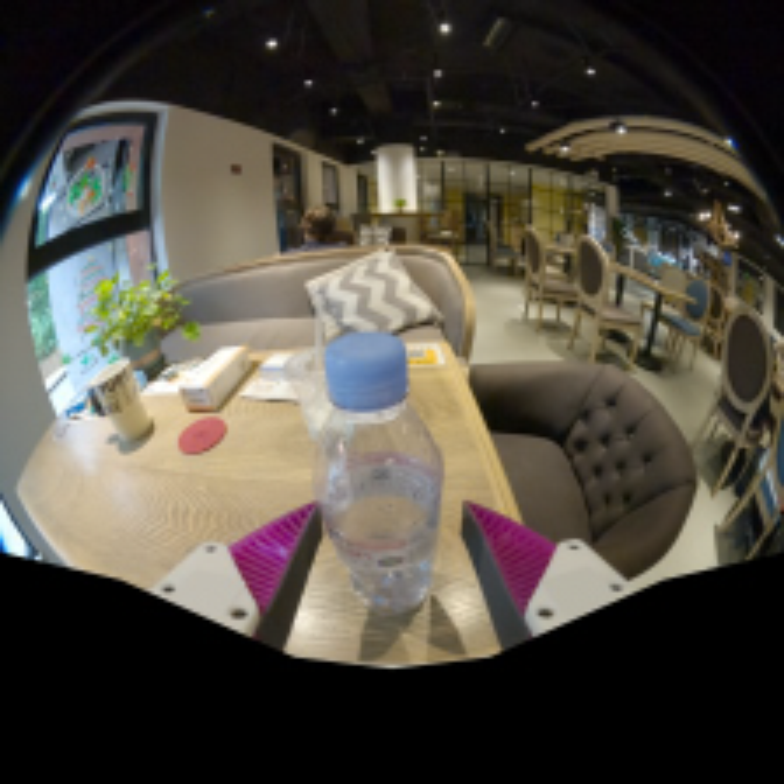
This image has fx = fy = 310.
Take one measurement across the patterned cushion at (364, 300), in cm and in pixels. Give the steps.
Physical size ≈ 47.6 cm
Edges: (315, 317), (415, 284)
Size in pixels = √((415 - 315)² + (317 - 284)²) = 105 px
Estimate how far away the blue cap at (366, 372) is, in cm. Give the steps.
Physical size ≈ 2.7 cm
Edges: (327, 372), (404, 372)
Size in pixels = 404 - 327 = 77 px
Distance = focal length · physical size / size in pixels = 310 · 2.7 / 77 = 10.9 cm
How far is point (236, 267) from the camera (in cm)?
149.5
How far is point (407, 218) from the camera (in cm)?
433.0
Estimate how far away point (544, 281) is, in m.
2.358
